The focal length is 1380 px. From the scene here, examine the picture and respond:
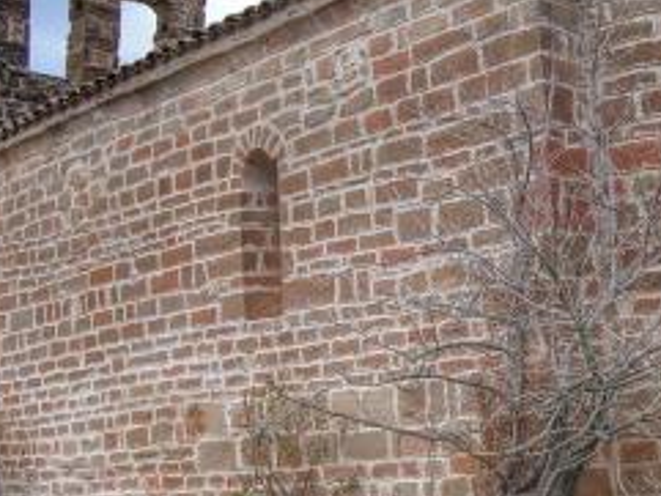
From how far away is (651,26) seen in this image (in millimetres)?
6759

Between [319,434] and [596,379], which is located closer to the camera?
[596,379]

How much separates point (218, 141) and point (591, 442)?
3645mm

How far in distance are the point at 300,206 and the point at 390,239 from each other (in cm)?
89

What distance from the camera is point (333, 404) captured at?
7.89m

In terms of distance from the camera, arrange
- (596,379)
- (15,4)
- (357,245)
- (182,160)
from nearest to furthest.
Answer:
(596,379) → (357,245) → (182,160) → (15,4)

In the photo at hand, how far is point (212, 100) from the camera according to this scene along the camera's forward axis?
906 centimetres

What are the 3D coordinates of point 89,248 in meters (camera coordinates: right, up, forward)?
(-1.72, 0.00, 10.24)

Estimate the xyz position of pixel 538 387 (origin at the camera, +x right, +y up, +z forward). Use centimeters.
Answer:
(101, -68, 662)

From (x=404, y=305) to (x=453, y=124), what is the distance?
3.31 ft

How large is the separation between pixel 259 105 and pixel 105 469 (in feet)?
9.67

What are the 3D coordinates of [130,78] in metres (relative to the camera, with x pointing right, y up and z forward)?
(-1.37, 1.18, 9.75)

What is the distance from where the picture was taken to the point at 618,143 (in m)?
6.80

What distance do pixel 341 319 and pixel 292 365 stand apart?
538mm

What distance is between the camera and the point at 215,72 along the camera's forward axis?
357 inches

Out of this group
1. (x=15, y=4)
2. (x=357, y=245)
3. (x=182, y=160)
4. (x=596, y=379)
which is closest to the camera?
(x=596, y=379)

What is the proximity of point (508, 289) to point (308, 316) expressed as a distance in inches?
74.7

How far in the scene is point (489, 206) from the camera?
21.5 feet

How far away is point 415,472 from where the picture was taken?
7289 millimetres

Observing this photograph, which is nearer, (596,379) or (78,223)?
(596,379)

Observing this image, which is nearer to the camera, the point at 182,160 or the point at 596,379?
the point at 596,379

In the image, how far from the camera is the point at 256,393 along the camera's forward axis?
844cm

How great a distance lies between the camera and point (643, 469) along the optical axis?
6627 mm
